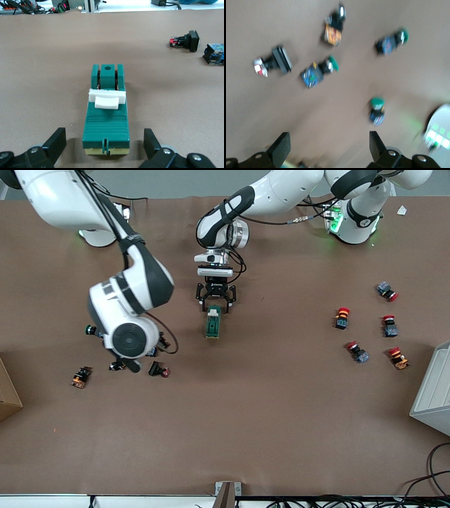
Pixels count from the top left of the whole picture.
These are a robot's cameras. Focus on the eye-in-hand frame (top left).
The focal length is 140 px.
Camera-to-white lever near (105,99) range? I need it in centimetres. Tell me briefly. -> Estimated at 14.9 cm.
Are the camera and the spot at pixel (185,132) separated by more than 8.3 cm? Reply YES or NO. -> YES
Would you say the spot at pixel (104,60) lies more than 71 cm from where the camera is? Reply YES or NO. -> NO
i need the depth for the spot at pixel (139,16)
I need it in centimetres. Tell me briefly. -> I'd say 55.9 cm.
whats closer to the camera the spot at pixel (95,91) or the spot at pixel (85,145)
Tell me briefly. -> That's the spot at pixel (85,145).
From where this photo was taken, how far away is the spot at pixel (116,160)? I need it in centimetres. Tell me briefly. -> The depth is 13.8 cm.
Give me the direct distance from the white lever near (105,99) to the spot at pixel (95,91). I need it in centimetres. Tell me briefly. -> They're about 1.8 cm apart.
